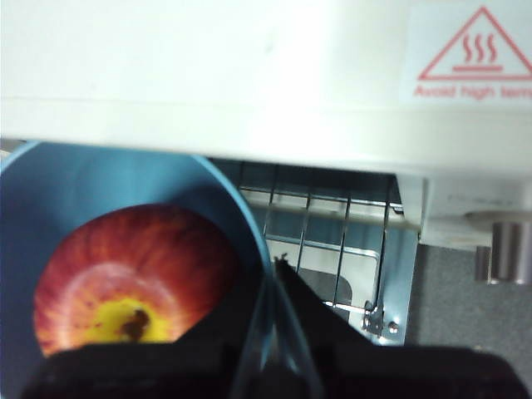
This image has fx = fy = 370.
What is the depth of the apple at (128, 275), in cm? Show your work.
Actual size: about 6.6 cm
Edge pixels: (36, 286), (238, 263)
Apparent size = sqrt((238 - 36)^2 + (286 - 263)^2) = 203 px
Distance = focal length * actual size / apparent size = 370 * 6.6 / 203 = 12.0 cm
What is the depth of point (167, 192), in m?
0.158
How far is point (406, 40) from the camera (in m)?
0.077
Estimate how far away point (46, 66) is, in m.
0.114
